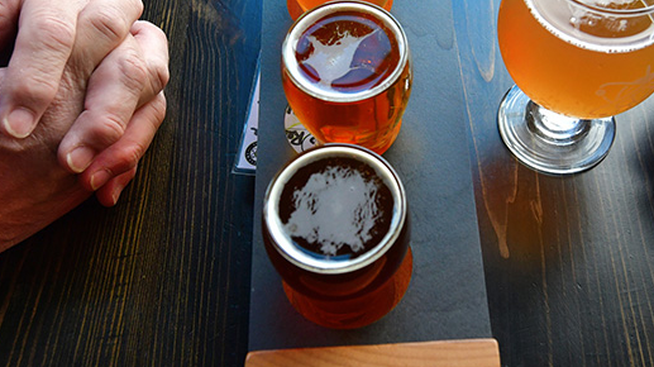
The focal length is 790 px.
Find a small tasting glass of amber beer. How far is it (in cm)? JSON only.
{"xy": [339, 236], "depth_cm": 32.0}
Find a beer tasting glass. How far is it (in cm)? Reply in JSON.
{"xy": [588, 32], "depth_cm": 37.9}
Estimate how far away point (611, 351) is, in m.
0.40
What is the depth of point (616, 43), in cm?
37.7
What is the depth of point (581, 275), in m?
0.42
